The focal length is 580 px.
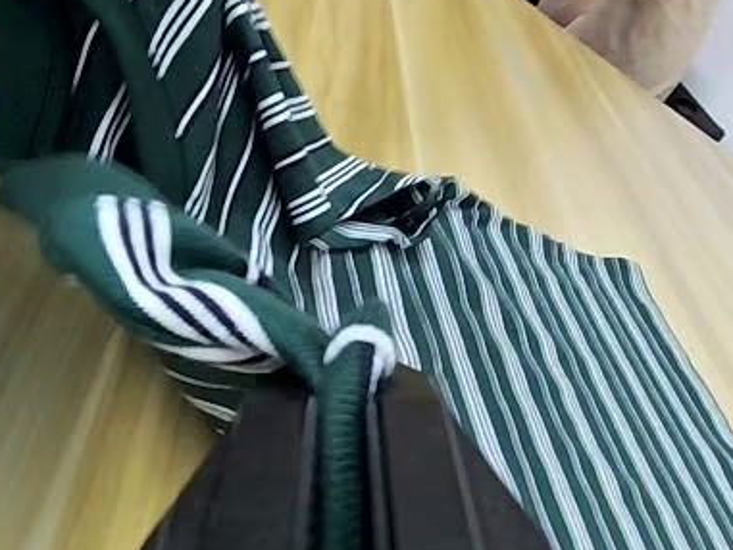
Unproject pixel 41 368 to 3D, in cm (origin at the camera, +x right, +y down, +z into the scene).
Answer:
(-9.8, 2.8, 17.3)

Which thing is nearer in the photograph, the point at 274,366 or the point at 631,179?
the point at 274,366

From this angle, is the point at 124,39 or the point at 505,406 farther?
the point at 505,406

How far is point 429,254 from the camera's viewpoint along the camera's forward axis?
308mm

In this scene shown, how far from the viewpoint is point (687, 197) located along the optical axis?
669 millimetres

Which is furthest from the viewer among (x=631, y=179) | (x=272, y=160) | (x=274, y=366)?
(x=631, y=179)

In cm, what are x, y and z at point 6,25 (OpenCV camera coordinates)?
(-10.6, -7.3, 17.5)

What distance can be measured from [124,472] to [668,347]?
14.12 inches

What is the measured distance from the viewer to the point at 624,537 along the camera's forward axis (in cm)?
25.1

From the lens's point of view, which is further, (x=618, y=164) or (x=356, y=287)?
(x=618, y=164)

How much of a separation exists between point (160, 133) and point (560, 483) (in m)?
0.213

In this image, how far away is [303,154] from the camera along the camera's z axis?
253 mm

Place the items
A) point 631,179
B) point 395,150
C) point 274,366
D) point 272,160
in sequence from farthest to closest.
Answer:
1. point 631,179
2. point 395,150
3. point 272,160
4. point 274,366

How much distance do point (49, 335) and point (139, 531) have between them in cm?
6.8

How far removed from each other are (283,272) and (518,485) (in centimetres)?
13.2

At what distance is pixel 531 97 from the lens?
2.073 feet

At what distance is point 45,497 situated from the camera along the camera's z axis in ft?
0.493

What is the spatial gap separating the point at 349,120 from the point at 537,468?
245 mm

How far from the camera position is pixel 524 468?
24.6 centimetres

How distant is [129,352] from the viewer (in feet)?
0.626

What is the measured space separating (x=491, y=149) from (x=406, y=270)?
23.2 cm

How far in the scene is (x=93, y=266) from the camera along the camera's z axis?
0.083 meters

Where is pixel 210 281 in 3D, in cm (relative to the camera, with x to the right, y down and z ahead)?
(-2.4, 0.1, 8.9)
